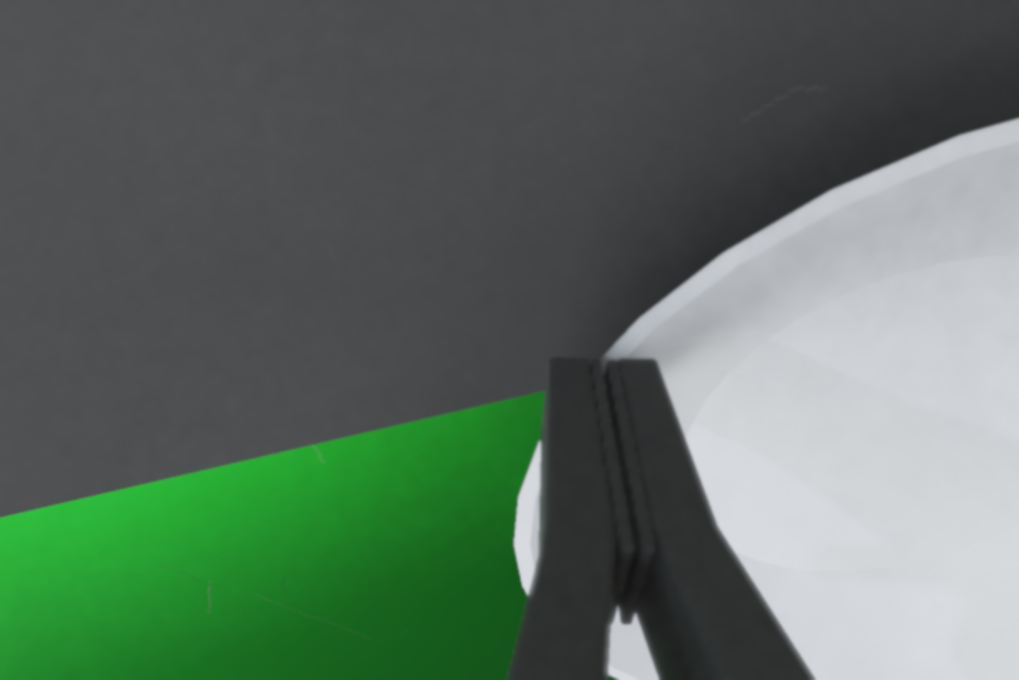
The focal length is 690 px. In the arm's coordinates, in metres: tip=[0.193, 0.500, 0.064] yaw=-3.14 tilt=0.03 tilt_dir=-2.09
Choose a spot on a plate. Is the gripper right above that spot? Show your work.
Plate: at (890, 414)
Where the gripper would land: (594, 392)
Gap right in the picture ≈ 0.064 m
Gap up in the picture ≈ -0.024 m
Picture right, in the arm's axes = (cos(yaw), sin(yaw)) = (cos(-3.14), sin(-3.14)) = (-1.000, -0.002)
Picture up, in the arm's axes = (-sin(yaw), cos(yaw)) = (0.002, -1.000)
Move = gap right * picture right + gap up * picture up = 0.064 * (-1.000, -0.002) + (-0.024) * (0.002, -1.000) = (-0.064, 0.024) m
New position = tip + move = (0.193, 0.500) + (-0.064, 0.024) = (0.129, 0.524) m
Length of the move = sqrt((-0.064)^2 + 0.024^2) = 0.068 m
Lined up (within 0.02 m)? 0.068 >= 0.02, so no
